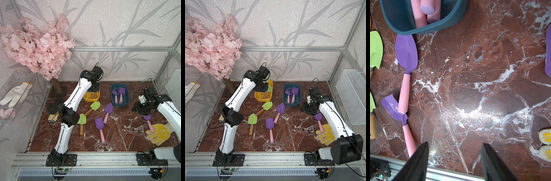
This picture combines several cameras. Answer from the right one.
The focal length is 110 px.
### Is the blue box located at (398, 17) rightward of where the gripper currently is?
No

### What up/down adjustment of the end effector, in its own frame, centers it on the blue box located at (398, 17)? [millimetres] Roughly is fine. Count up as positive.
111

